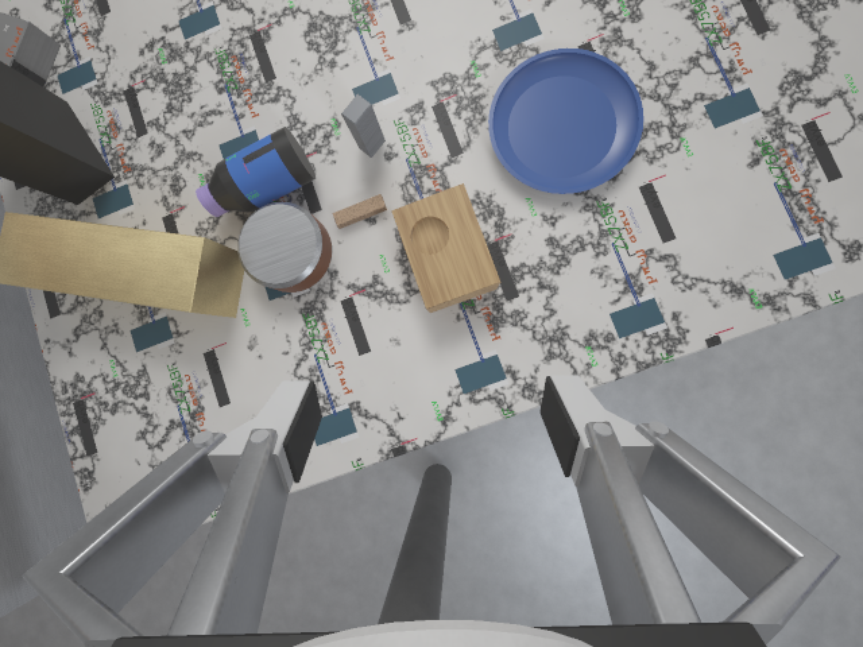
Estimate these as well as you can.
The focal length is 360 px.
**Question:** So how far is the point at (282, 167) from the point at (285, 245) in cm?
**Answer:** 7 cm

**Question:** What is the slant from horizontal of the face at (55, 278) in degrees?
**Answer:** 0 degrees

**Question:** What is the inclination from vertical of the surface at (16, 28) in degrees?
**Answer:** 89 degrees

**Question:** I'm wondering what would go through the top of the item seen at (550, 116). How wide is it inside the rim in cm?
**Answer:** 14 cm

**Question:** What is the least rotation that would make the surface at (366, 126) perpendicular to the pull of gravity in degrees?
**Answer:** 90 degrees

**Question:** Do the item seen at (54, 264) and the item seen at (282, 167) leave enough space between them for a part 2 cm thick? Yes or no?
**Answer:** Yes

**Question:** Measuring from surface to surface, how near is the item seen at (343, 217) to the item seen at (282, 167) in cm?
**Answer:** 4 cm

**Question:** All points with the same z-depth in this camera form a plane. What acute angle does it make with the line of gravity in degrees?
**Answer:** 84 degrees

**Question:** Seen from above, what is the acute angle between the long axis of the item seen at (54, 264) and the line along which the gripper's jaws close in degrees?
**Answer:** 10 degrees

